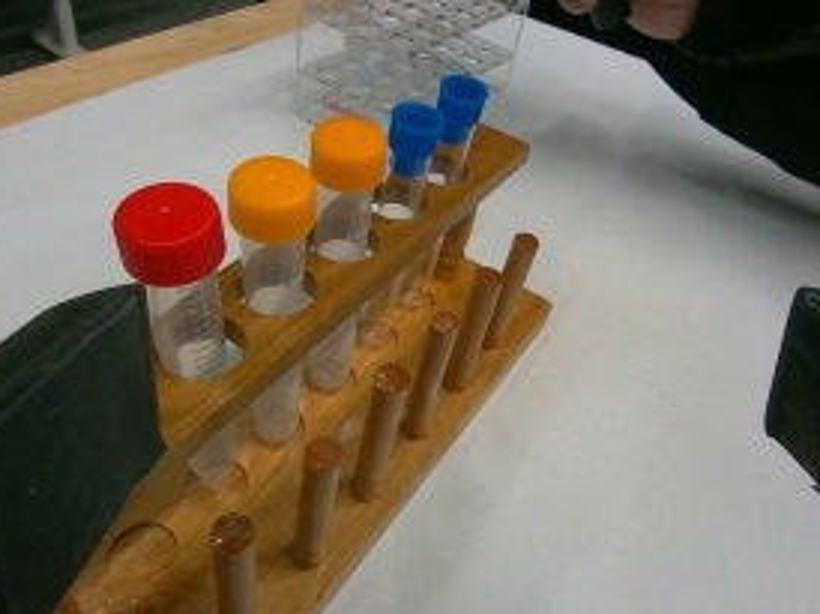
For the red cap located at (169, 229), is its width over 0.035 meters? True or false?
False
